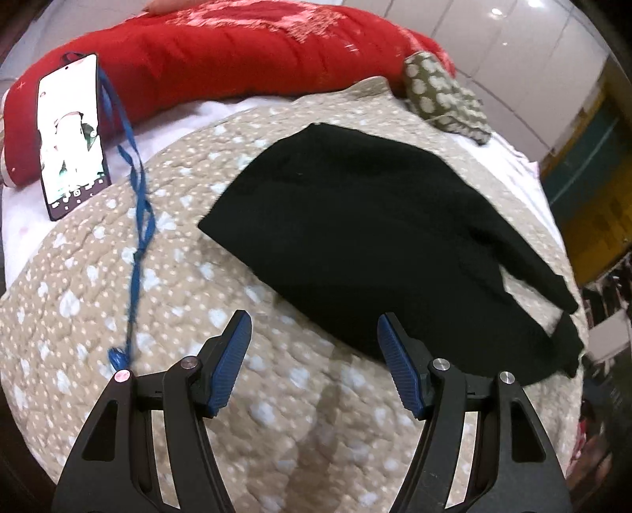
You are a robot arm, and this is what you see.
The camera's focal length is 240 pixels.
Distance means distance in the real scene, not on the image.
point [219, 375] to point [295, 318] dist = 81 millimetres.
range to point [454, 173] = 278 millimetres.
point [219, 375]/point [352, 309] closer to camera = Point [219, 375].
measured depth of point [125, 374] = 60 millimetres.
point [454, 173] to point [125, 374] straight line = 375 millimetres.
